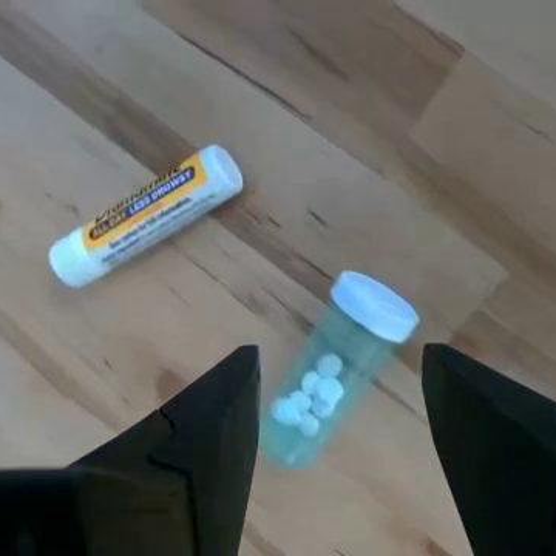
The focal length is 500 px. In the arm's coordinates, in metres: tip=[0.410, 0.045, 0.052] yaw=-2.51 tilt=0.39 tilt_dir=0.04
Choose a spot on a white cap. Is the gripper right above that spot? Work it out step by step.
White cap: pixel (365, 298)
Going straight down, the gripper lands at: (385, 319)
Offset right in the image ~ -0.007 m
Offset up in the image ~ 0.006 m
Image right, in the arm's axes = (cos(yaw), sin(yaw)) = (cos(-2.51), sin(-2.51)) = (-0.807, -0.590)
Image up, in the arm's axes = (-sin(yaw), cos(yaw)) = (0.590, -0.807)
Move = offset right * image right + offset up * image up = -0.007 * (-0.807, -0.590) + 0.006 * (0.590, -0.807) = (0.009, -0.001) m
Target = tip + move = (0.410, 0.045) + (0.009, -0.001) = (0.419, 0.044) m
Distance to move = sqrt(0.009**2 + (-0.001)**2) = 0.009 m
Lined up (within 0.02 m)? 0.009 < 0.02, so yes
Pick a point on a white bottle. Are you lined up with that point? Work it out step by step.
White bottle: pixel (187, 192)
Going straight down, the gripper lands at: (385, 319)
Offset right in the image ~ -0.062 m
Offset up in the image ~ 0.038 m
Image right, in the arm's axes = (cos(yaw), sin(yaw)) = (cos(-2.51), sin(-2.51)) = (-0.807, -0.590)
Image up, in the arm's axes = (-sin(yaw), cos(yaw)) = (0.590, -0.807)
Move = offset right * image right + offset up * image up = -0.062 * (-0.807, -0.590) + 0.038 * (0.590, -0.807) = (0.072, 0.006) m
Target = tip + move = (0.410, 0.045) + (0.072, 0.006) = (0.482, 0.051) m
Distance to move = sqrt(0.072**2 + 0.006**2) = 0.072 m
Lined up (within 0.02 m)? 0.072 >= 0.02, so no
